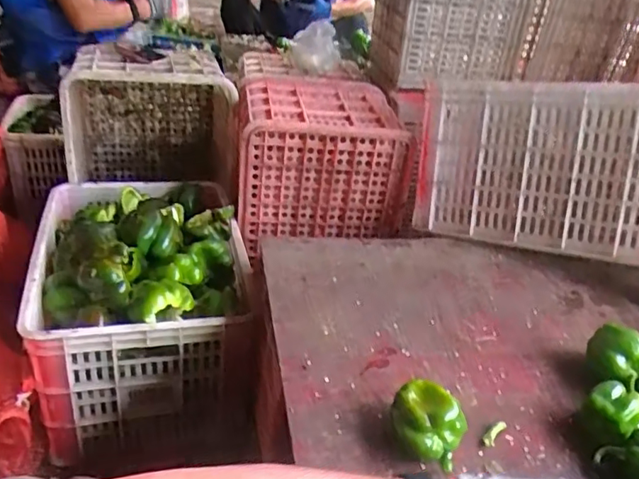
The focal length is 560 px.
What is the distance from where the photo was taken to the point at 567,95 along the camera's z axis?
0.94 metres

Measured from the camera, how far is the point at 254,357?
0.93 m

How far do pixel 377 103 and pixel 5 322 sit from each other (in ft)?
3.06

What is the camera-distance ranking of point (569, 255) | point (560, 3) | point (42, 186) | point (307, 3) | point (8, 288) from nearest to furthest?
1. point (569, 255)
2. point (8, 288)
3. point (560, 3)
4. point (42, 186)
5. point (307, 3)

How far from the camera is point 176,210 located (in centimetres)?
117.7

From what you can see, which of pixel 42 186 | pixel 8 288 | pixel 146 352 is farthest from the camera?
pixel 42 186

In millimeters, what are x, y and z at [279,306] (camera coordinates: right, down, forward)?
(-58, 97, 811)

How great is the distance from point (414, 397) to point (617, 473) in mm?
231

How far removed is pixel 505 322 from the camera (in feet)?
2.73

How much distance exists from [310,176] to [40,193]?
964 mm

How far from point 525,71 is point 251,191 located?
751 mm

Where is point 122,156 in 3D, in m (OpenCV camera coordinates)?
(-0.607, -0.257, 1.729)

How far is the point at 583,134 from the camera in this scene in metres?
0.94

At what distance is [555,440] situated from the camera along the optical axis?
653 mm

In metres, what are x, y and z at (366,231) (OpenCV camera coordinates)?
(0.103, -0.017, 1.224)

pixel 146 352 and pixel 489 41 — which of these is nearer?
pixel 146 352

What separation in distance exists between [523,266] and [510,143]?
8.81 inches

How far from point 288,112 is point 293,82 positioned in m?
0.25

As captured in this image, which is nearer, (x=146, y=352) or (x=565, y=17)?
(x=146, y=352)

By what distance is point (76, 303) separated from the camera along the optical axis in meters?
0.94

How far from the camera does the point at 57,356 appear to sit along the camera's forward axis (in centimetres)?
86.2

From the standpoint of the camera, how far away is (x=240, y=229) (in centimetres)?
120.8

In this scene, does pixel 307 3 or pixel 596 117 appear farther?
pixel 307 3
